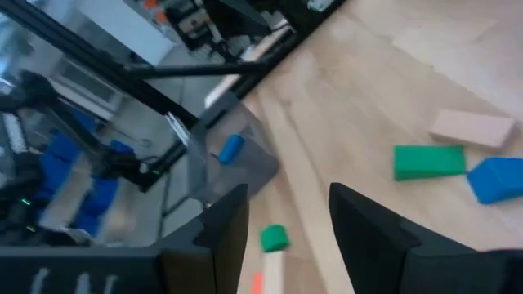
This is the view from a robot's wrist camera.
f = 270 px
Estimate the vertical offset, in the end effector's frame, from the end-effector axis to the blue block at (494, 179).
down by 4.0 cm

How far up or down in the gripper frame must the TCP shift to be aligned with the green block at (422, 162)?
down by 4.6 cm

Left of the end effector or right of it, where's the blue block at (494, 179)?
right

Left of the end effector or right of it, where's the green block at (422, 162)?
right

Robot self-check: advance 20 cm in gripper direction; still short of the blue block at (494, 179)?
nope

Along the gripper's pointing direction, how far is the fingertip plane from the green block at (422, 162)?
13.8 cm

